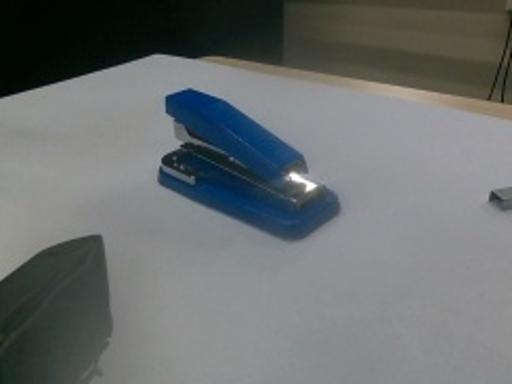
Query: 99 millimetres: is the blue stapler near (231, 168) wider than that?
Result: No
